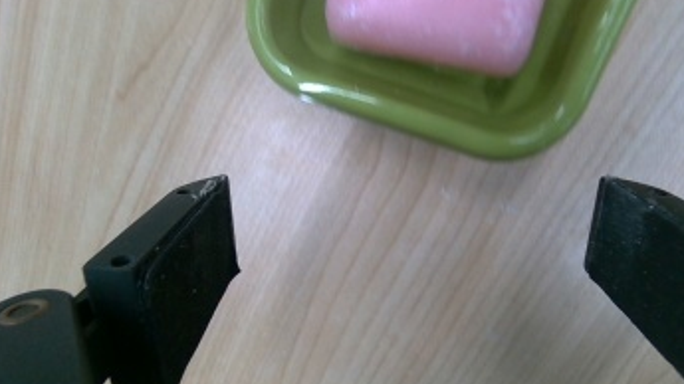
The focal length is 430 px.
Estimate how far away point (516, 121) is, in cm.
11.5
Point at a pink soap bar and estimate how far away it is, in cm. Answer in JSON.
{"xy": [445, 8], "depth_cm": 10.0}
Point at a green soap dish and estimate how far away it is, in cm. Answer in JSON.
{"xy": [496, 117], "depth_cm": 12.1}
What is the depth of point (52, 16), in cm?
15.9
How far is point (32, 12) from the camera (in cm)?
15.9
